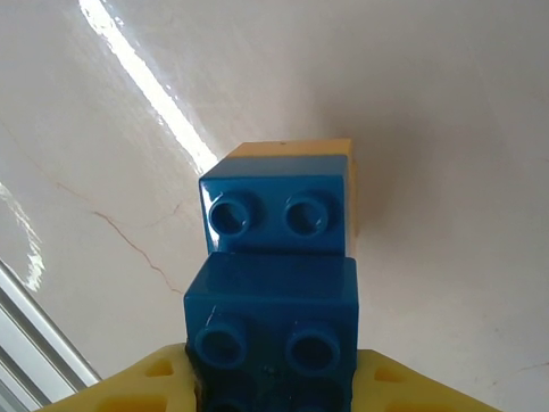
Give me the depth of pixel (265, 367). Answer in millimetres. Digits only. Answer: 84
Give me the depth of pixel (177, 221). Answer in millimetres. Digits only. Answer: 190
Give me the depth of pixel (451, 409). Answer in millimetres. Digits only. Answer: 68
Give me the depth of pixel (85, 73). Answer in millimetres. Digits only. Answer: 176
